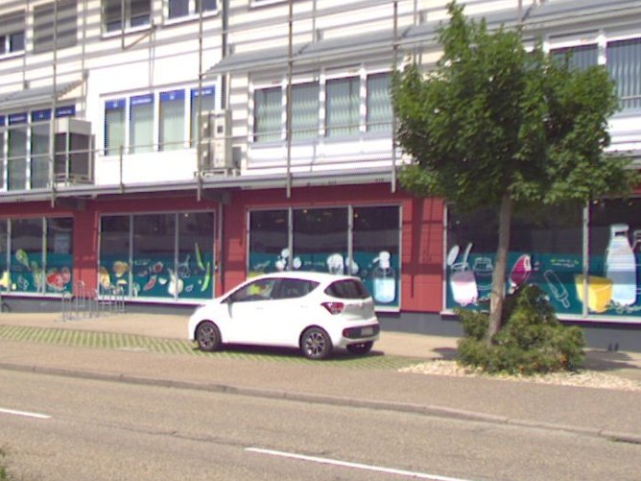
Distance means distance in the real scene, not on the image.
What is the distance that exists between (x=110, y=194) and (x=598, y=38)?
44.2 ft

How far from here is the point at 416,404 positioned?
11790 millimetres

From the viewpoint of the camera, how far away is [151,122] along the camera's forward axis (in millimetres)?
26732

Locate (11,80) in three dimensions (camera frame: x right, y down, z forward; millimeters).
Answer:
(-9768, -4957, 29414)

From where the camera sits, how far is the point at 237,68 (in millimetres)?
23090

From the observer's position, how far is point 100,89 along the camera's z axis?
27.3 metres

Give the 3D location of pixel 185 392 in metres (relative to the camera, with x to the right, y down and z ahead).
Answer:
(-1.93, 2.09, 13.44)

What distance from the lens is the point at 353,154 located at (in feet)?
74.9

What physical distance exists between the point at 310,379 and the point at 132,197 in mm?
13530

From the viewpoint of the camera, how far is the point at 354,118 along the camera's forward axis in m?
23.1

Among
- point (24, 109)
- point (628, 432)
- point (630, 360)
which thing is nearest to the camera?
point (628, 432)

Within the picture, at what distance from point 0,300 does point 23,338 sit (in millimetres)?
9299

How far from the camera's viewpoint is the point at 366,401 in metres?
12.1

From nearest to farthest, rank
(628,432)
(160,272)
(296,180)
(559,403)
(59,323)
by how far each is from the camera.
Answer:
(628,432) < (559,403) < (296,180) < (59,323) < (160,272)

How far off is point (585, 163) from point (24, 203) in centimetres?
1932

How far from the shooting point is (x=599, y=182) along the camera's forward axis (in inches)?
578

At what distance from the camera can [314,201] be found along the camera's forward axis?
23255 millimetres

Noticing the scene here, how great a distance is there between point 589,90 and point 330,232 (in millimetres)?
20569

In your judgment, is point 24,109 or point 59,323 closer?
point 59,323

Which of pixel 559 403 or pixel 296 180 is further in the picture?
pixel 296 180

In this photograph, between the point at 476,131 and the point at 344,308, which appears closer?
the point at 476,131

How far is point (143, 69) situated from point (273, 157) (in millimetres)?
5160

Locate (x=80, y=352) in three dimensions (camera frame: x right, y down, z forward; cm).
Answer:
(-459, 208, 1779)
